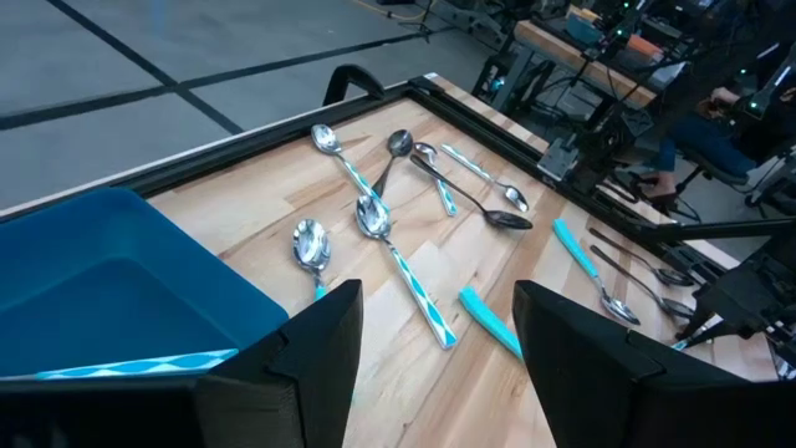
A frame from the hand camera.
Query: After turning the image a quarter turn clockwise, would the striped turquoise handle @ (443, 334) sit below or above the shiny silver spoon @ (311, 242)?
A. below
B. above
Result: A.
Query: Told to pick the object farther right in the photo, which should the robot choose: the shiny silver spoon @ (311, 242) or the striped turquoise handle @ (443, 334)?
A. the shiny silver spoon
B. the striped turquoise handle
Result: B.
